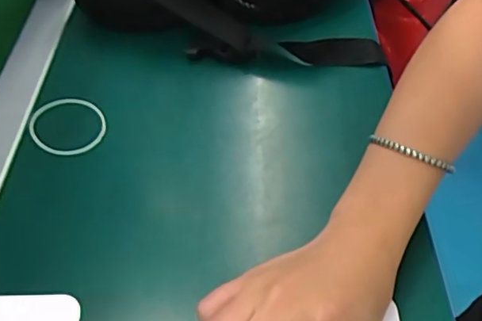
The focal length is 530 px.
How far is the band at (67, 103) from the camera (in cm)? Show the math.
Edge pixels: (28, 127), (107, 127)
Actual size: about 6.2 cm
Size in the image = 107 - 28 = 79 px
Distance = focal length * actual size / size in the image = 530 * 6.2 / 79 = 41.6 cm
